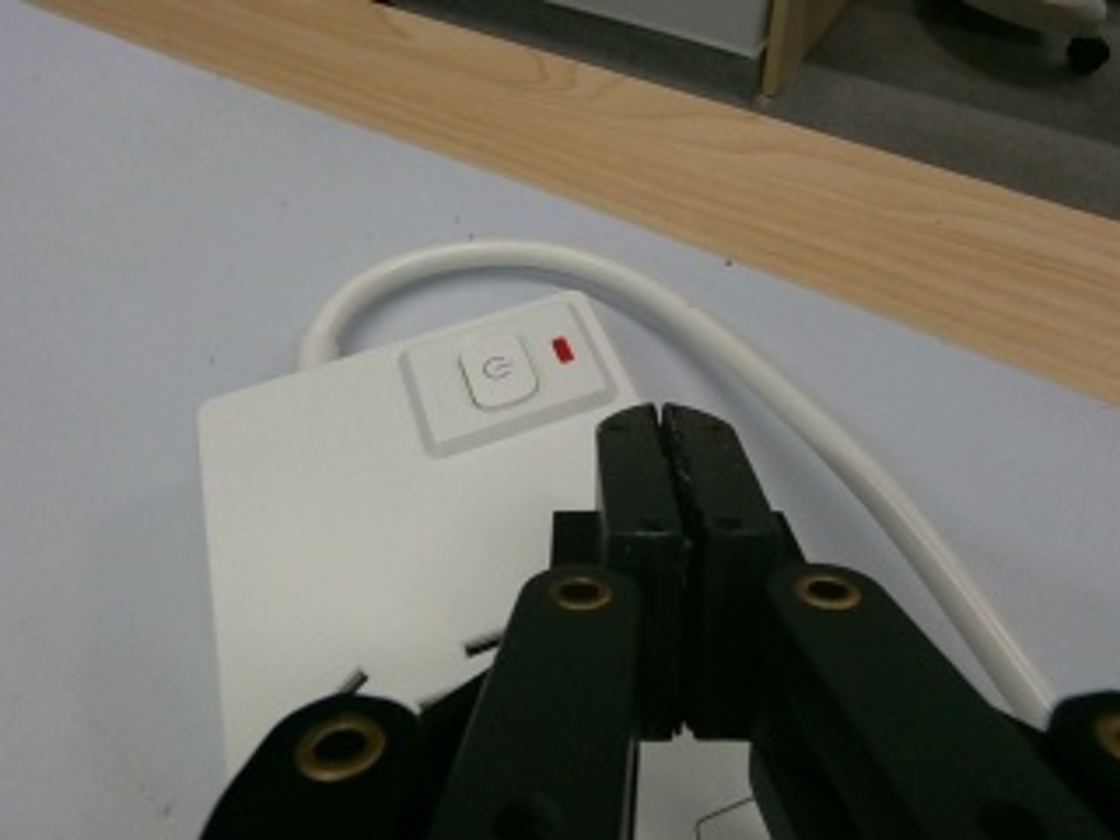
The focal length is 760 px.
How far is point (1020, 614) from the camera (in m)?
0.148
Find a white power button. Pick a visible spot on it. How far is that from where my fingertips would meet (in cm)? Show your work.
Where the fingertips would meet: at (654, 464), depth ≈ 11.2 cm
White power button: at (495, 358), depth ≈ 15.5 cm
Ahead = object depth − fingertip depth = 15.5 − 11.2 = 4.3 cm
Right of the fingertips ≈ -2.9 cm
Down from the fingertips ≈ -1.9 cm
Distance = √(ahead² + right² + down²) = √(4.3² + (-2.9)² + (-1.9)²) = 5.5 cm
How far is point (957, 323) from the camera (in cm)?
22.0
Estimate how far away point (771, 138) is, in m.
0.275
